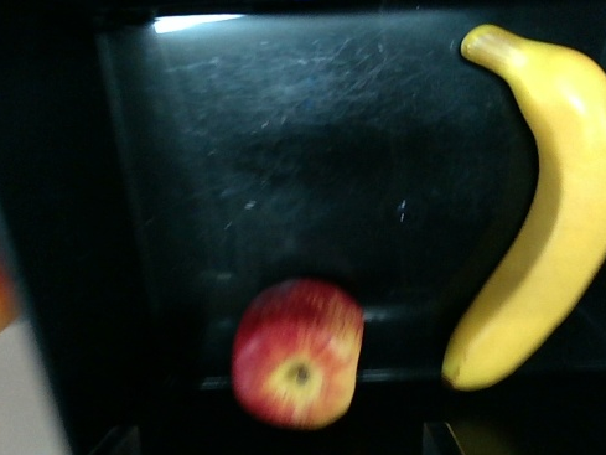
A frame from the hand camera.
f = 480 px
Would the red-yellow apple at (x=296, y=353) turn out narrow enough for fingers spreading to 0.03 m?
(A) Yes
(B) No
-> B
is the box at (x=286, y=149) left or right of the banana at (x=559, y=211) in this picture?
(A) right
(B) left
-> B
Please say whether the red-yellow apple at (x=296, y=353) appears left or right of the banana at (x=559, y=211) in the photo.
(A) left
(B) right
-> A
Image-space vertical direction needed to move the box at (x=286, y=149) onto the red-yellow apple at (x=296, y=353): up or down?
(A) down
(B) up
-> A
